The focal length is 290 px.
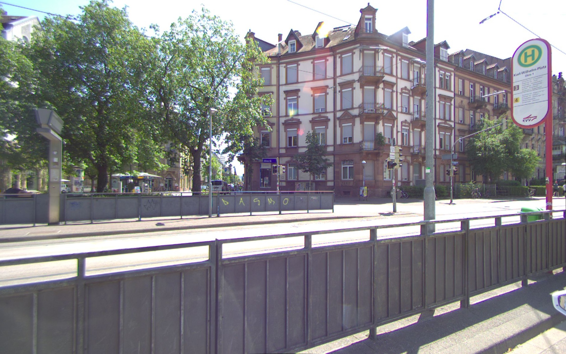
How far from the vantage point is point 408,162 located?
32.9m

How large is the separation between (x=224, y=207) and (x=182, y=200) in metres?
1.70

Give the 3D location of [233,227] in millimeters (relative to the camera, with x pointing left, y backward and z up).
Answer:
(1679, -9483, -1521)

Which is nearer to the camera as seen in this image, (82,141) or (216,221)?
(216,221)

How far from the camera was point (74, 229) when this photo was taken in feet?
26.1

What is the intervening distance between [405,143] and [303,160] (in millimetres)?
12190

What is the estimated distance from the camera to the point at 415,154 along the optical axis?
32.3 m

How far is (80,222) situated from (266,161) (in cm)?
2594

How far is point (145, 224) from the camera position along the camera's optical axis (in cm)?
893

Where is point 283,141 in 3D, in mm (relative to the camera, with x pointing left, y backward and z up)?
(162, -34165, 4298)

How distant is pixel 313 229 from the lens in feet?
29.8

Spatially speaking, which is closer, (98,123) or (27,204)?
(27,204)

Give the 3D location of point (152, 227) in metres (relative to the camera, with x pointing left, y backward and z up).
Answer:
(4.04, -8.82, -1.41)

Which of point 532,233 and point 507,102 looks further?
point 507,102

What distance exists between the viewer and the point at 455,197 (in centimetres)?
2809

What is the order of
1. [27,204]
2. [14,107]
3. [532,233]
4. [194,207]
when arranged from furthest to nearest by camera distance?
1. [14,107]
2. [194,207]
3. [27,204]
4. [532,233]

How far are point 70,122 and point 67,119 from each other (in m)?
0.25

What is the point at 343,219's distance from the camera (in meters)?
11.5

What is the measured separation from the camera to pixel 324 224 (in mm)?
10288

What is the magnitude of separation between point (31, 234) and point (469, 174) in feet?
148

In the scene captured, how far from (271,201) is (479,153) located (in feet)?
101

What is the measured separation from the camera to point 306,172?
33.1m

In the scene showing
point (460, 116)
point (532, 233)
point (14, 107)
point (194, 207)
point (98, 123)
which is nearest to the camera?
point (532, 233)
